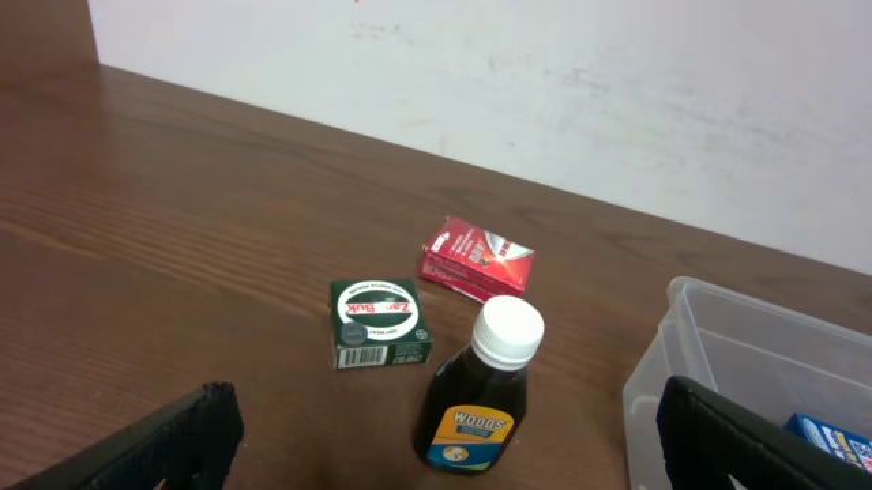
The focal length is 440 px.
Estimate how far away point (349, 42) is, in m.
0.53
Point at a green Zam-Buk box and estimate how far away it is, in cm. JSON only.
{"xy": [383, 338], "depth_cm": 28.6}
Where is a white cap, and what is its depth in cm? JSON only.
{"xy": [510, 325], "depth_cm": 19.5}
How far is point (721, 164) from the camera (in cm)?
54.4
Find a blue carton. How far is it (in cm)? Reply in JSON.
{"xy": [849, 447], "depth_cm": 28.2}
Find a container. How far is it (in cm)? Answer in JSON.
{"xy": [780, 360], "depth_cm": 31.1}
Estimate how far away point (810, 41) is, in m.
0.46
